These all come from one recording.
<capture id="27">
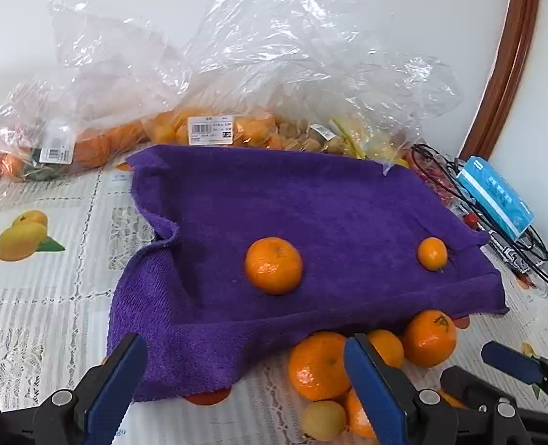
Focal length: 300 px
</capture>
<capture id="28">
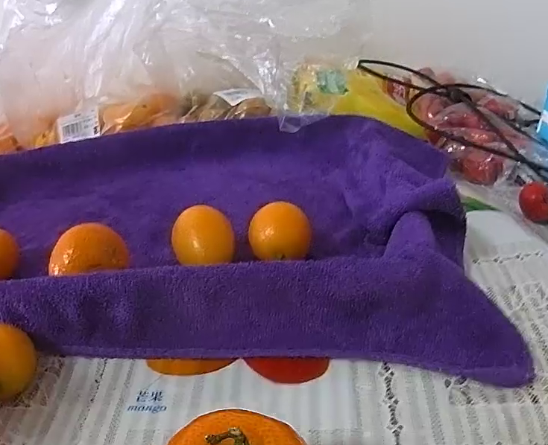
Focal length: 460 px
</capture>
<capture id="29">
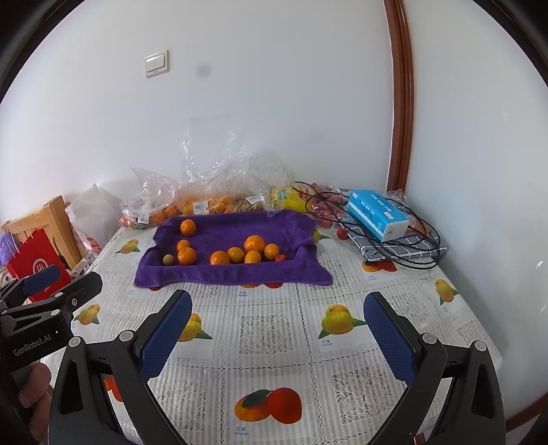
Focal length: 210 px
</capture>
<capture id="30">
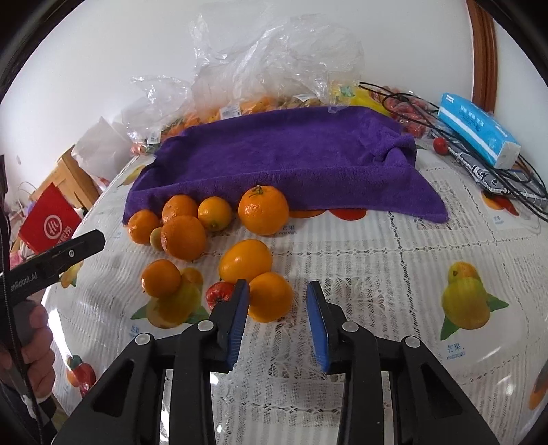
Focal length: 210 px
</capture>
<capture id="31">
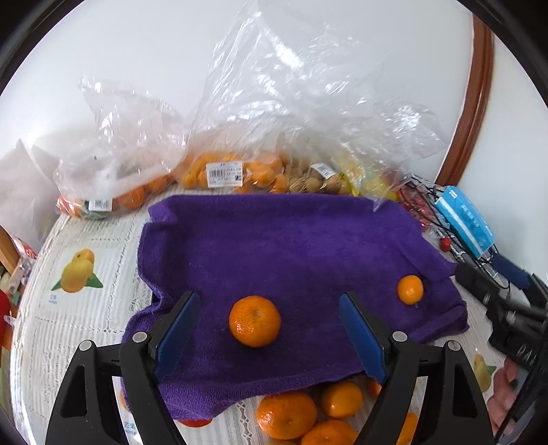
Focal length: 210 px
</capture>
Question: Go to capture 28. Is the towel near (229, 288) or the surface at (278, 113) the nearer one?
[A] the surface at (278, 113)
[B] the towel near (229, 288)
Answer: [B] the towel near (229, 288)

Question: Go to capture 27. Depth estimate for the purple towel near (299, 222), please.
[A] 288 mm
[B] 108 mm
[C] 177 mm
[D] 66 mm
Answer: [A] 288 mm

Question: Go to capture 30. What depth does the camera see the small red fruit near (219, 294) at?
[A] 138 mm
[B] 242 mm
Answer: [A] 138 mm

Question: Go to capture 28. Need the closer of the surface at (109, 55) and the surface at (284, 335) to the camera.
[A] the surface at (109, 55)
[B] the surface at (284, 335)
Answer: [B] the surface at (284, 335)

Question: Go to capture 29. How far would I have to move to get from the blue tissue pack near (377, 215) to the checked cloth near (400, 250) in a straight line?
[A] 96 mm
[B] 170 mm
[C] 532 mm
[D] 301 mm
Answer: [A] 96 mm

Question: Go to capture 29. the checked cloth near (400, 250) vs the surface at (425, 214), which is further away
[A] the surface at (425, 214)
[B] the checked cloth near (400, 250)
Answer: [A] the surface at (425, 214)

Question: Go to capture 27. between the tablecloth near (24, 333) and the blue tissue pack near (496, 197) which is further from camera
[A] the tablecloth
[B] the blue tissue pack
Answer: [B] the blue tissue pack

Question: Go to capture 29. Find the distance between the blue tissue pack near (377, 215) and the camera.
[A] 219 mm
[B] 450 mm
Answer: [B] 450 mm

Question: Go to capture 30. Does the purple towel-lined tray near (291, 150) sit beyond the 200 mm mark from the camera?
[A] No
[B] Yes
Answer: [B] Yes

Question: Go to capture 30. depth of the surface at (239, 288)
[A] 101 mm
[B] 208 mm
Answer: [A] 101 mm

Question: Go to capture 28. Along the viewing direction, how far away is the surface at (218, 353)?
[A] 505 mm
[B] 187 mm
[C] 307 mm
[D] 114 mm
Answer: [B] 187 mm

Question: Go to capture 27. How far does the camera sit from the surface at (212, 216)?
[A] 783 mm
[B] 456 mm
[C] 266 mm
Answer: [C] 266 mm

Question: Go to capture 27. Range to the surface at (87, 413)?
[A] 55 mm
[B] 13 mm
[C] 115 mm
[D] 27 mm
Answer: [A] 55 mm

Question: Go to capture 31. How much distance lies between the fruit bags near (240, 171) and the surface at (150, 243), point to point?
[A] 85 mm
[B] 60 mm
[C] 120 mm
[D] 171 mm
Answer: [D] 171 mm

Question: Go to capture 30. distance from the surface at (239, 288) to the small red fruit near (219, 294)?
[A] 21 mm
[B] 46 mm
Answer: [B] 46 mm

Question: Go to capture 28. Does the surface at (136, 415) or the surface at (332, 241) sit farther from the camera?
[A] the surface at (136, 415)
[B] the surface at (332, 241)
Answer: [B] the surface at (332, 241)

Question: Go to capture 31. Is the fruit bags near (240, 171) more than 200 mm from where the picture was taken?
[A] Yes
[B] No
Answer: [A] Yes

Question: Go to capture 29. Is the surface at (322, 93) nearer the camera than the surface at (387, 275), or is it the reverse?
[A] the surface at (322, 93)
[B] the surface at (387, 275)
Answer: [B] the surface at (387, 275)

